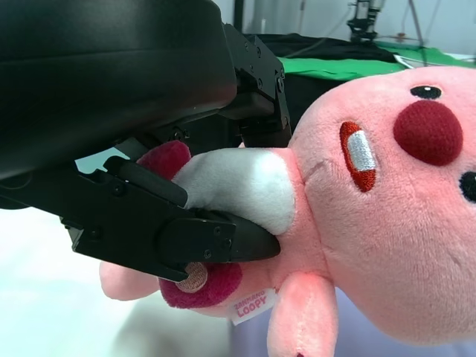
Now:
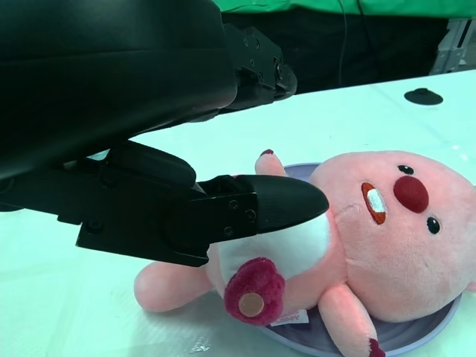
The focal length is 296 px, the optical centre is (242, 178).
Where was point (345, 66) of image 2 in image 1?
hidden
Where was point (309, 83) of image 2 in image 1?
hidden
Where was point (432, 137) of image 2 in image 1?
out of view
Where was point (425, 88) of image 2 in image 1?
out of view
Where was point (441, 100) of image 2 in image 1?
out of view
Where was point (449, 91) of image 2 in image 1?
out of view
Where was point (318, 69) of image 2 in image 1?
hidden
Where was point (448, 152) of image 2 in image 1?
out of view
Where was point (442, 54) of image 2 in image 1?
out of view
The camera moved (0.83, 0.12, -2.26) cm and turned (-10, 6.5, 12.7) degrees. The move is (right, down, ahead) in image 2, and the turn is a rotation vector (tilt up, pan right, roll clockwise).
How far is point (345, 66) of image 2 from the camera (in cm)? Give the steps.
In image 1: hidden, so can't triangulate
Depth ≈ 81.2 cm
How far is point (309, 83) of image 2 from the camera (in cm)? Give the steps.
In image 1: hidden, so can't triangulate
Depth ≈ 84.1 cm
